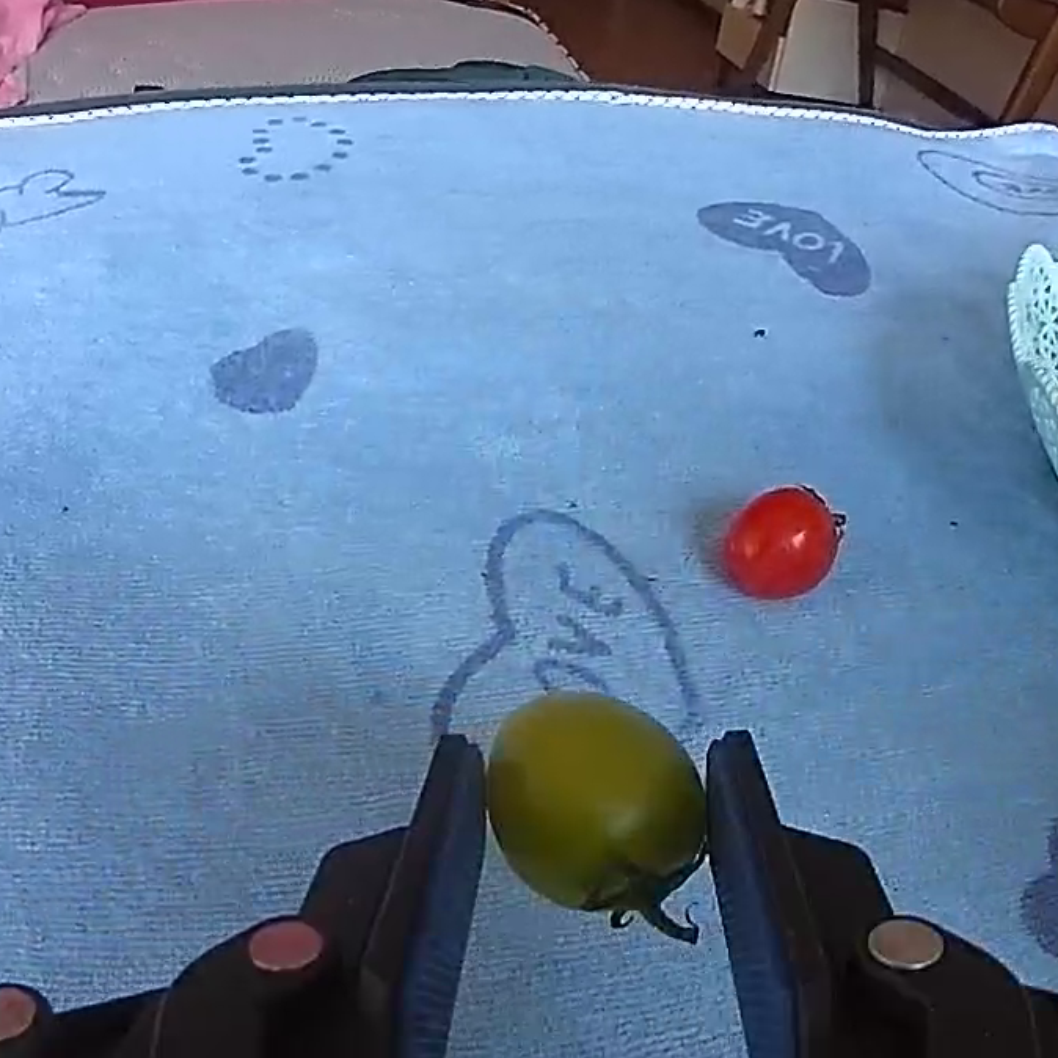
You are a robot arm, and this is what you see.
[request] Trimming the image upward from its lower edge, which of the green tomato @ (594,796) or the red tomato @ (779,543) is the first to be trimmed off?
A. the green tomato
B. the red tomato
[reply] A.
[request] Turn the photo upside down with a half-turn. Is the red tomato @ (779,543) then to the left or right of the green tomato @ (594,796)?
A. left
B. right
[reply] A.
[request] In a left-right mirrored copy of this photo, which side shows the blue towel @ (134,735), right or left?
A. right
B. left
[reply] A.
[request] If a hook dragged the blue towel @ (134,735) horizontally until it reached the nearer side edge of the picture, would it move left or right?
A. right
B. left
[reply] B.
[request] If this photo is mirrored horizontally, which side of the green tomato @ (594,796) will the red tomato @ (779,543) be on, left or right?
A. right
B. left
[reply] B.
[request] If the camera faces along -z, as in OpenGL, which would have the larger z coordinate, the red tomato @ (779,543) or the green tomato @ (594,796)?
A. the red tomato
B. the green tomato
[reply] B.
